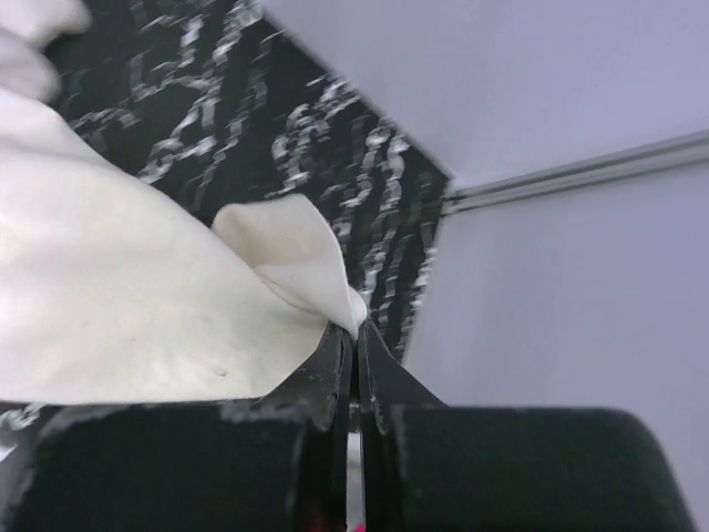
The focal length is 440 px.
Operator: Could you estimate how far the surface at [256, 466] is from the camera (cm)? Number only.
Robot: 3.1
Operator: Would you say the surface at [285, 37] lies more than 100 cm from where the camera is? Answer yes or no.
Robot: No.
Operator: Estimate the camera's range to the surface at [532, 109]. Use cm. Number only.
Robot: 51.1
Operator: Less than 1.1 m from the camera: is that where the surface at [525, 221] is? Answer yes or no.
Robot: Yes.
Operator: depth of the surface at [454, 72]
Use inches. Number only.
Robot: 19.6
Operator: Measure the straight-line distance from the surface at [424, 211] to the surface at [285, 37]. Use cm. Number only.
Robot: 29.8
